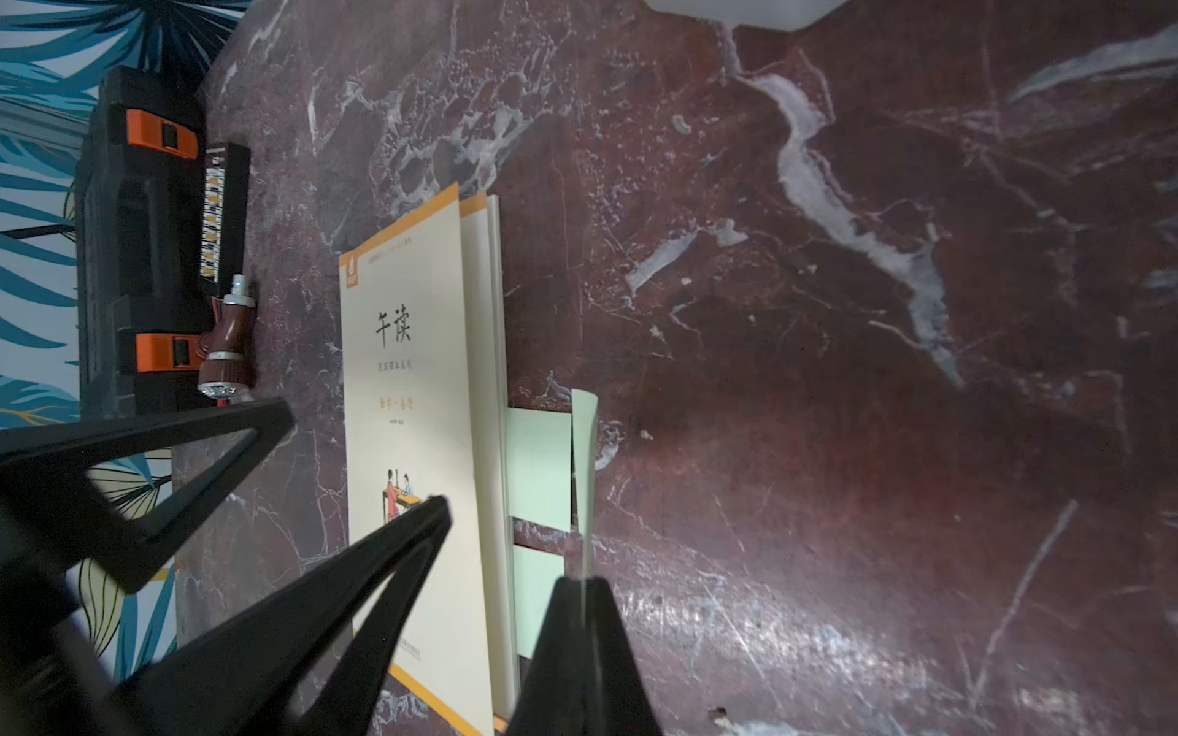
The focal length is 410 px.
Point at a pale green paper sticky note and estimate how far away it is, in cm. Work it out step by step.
Pixel: (537, 430)
Edge pixels: (538, 411), (538, 523)
Size in pixels = 523 - 411 = 112 px
True size ≈ 5.2 cm
Depth = focal length · true size / size in pixels = 410 · 5.2 / 112 = 19.0 cm
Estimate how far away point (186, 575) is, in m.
0.54
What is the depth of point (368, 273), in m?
0.28
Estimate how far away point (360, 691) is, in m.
0.12
